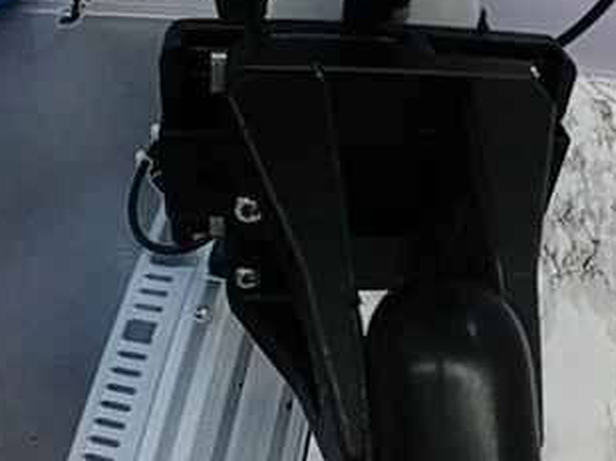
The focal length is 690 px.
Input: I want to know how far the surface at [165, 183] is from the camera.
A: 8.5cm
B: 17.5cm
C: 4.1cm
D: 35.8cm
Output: B
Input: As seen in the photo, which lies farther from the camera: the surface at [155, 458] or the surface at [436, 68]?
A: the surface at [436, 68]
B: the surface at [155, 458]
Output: B
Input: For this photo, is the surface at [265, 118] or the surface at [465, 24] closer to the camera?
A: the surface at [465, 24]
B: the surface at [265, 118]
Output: B
